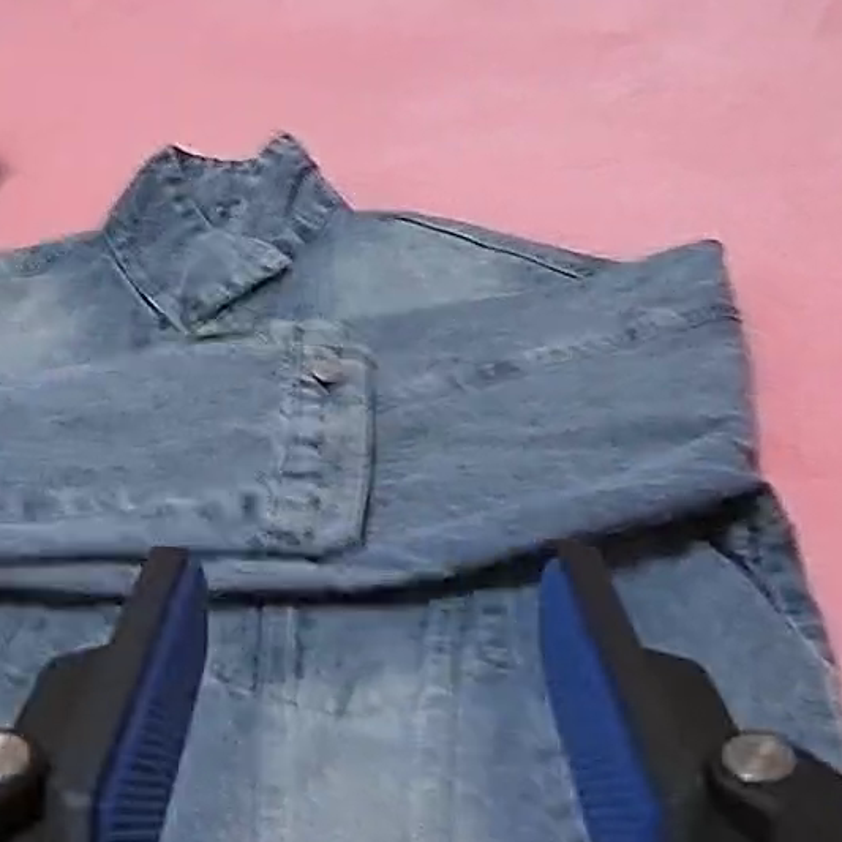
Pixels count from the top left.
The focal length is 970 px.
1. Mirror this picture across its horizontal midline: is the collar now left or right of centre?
Left
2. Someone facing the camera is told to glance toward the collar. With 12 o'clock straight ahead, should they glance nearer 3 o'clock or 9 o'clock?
3 o'clock
